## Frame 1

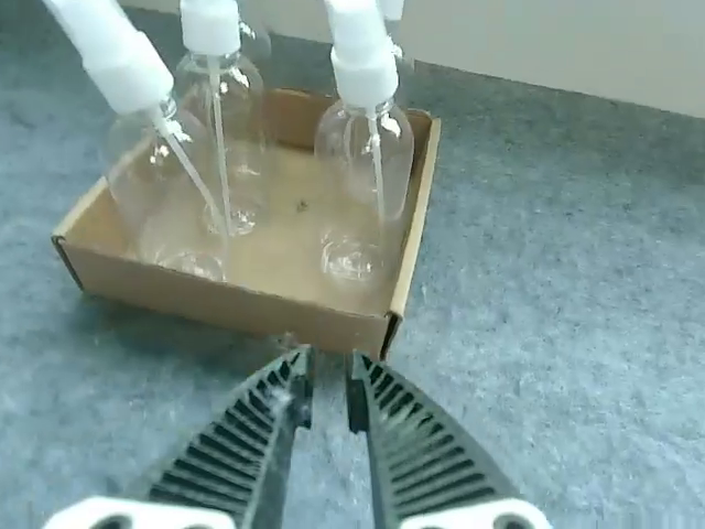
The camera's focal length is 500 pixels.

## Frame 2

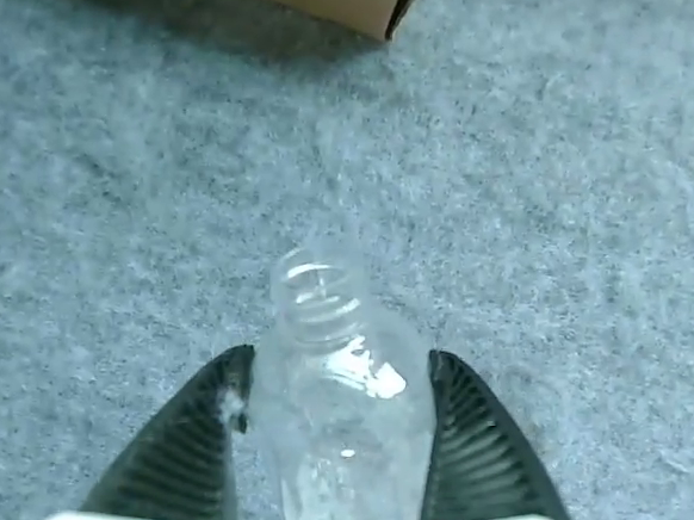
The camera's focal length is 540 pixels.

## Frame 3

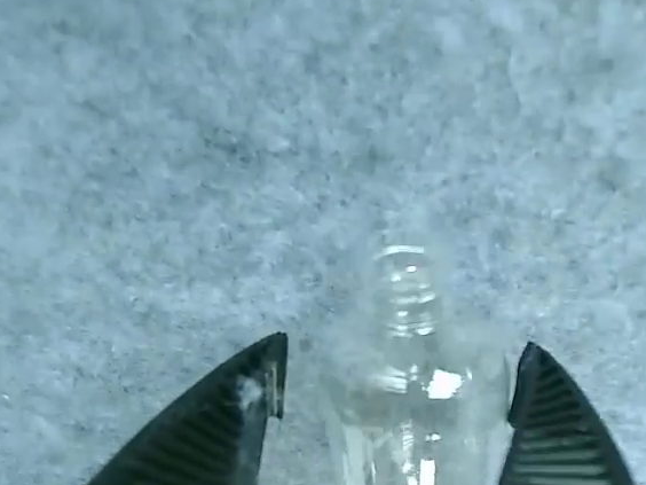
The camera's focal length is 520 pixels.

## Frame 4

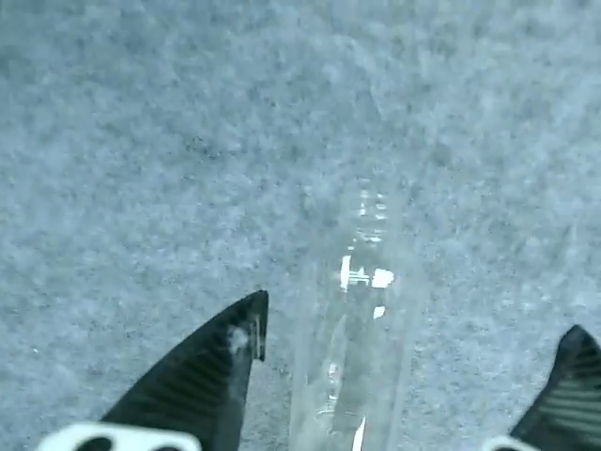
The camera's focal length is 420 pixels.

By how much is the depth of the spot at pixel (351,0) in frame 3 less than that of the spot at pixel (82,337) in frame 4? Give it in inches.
3.0 inches
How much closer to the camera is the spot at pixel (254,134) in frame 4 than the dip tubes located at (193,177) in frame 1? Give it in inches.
2.1 inches
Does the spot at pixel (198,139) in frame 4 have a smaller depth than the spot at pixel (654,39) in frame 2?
yep
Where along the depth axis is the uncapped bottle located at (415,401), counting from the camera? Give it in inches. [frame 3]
about 5.3 inches
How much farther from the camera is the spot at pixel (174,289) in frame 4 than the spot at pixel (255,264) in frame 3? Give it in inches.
1.5 inches
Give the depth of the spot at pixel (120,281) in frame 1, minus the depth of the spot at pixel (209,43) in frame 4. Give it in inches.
3.4 inches
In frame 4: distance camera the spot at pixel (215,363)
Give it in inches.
about 3.8 inches
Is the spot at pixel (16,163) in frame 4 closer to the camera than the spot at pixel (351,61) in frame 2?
yep
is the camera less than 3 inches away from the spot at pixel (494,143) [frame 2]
nope
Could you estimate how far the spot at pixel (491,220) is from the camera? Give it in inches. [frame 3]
about 4.6 inches
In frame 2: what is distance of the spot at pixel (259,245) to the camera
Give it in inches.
about 7.9 inches
